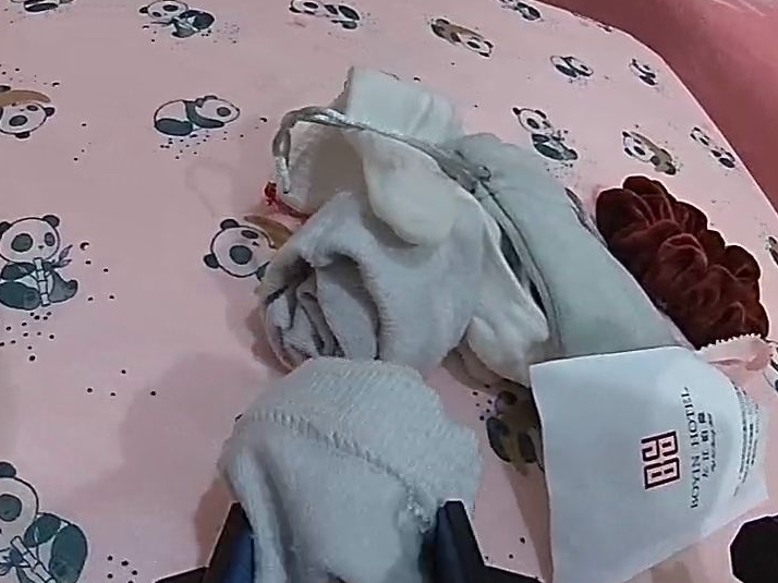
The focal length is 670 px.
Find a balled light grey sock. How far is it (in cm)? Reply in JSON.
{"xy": [344, 289], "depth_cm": 15.6}
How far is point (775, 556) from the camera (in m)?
0.14
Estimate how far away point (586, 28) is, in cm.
38.9
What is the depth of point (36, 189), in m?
0.19
